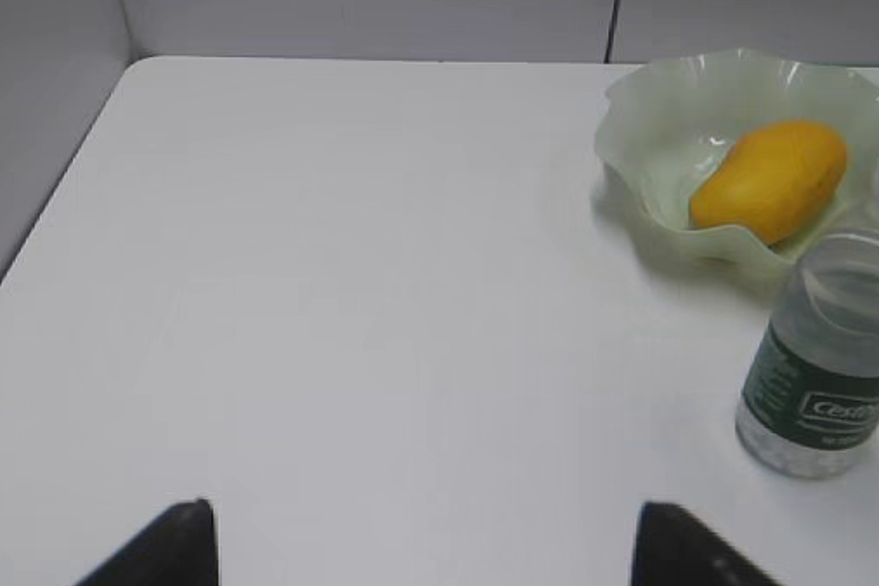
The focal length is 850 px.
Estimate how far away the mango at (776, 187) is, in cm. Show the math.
True size ≈ 6.4 cm
Edge pixels: (730, 149), (813, 218)
Size in pixels = √((813 - 730)² + (218 - 149)²) = 108 px
Depth = focal length · true size / size in pixels = 850 · 6.4 / 108 = 50.4 cm
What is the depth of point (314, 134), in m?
0.62
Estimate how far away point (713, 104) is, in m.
0.60
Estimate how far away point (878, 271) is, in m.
0.33
